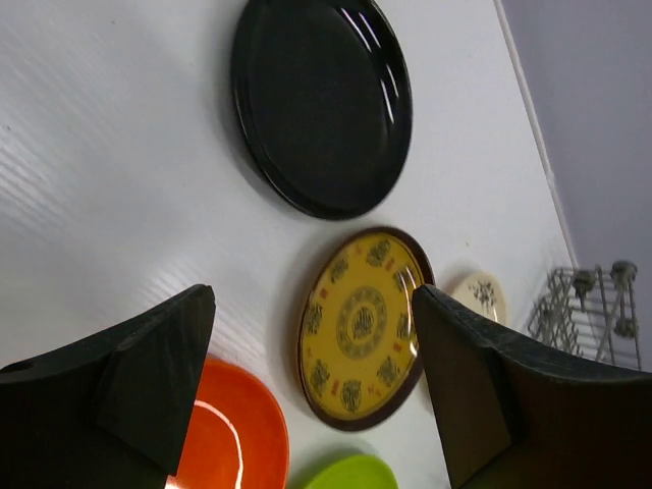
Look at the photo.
Input: how far between the black plate at (321,102) and the gold plate at (362,326)
(Unit: millimeters)
Output: 159
Input: Give me the range from the camera to the gold plate at (362,326). (Unit: millimeters)
Output: 295
Input: I'm checking: the black plate at (321,102) further than 500 mm from the camera? Yes or no?
Output: No
Input: camera-to-spot at pixel (428,98) minus camera-to-spot at pixel (191,234)? (Unit: millimeters)
Output: 134
Input: what is distance of the spot at pixel (561,467) to the camera
(Unit: millimeters)
Output: 63
